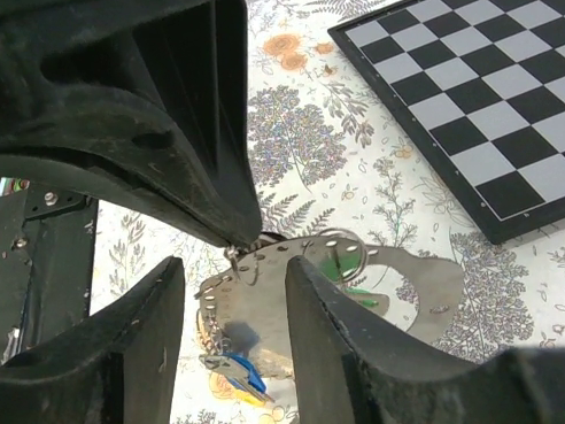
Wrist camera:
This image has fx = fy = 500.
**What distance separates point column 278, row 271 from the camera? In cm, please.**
That's 18.8 cm.

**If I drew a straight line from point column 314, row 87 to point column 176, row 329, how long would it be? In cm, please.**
About 44.7 cm.

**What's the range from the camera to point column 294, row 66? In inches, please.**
22.2 in.

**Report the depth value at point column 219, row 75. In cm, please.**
I'd estimate 14.7 cm.

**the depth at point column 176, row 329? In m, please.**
About 0.124 m.

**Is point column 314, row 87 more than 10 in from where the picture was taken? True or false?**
true

